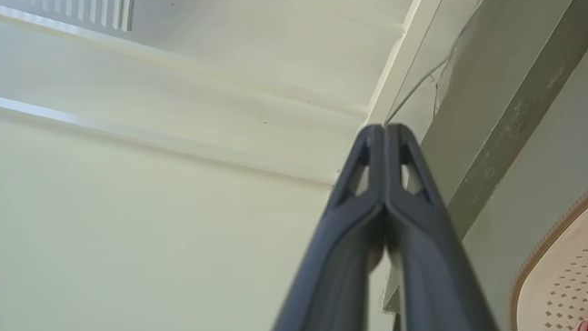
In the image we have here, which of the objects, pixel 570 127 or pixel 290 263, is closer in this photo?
pixel 570 127

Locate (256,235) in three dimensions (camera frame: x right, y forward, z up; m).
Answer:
(-0.074, 1.017, -0.149)

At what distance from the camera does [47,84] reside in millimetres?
984

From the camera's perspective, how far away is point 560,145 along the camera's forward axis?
0.648 meters

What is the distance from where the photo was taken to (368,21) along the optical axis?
0.762 meters

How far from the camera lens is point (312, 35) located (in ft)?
3.399

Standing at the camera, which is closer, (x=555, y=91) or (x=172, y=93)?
(x=555, y=91)

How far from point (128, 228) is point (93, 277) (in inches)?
4.19

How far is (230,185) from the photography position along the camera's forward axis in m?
1.021

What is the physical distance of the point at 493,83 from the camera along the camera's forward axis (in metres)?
0.758

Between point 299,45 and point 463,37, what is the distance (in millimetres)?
383

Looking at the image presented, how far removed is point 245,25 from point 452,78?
0.489m

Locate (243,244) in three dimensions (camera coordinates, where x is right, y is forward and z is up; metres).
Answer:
(-0.101, 1.012, -0.164)

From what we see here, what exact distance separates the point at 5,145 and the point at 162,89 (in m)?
0.311

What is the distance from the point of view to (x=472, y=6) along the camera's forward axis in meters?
0.897

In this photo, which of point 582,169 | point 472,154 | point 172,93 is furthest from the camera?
point 172,93

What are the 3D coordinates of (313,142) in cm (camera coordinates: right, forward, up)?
(4.7, 105.1, 5.3)

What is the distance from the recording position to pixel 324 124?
3.463 feet

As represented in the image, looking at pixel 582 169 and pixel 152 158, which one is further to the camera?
pixel 152 158

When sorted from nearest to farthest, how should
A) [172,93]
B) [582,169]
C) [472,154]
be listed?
[582,169] → [472,154] → [172,93]

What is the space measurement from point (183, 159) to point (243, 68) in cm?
25.9

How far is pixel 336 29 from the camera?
102.0 cm

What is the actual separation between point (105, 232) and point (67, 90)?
30.0 cm
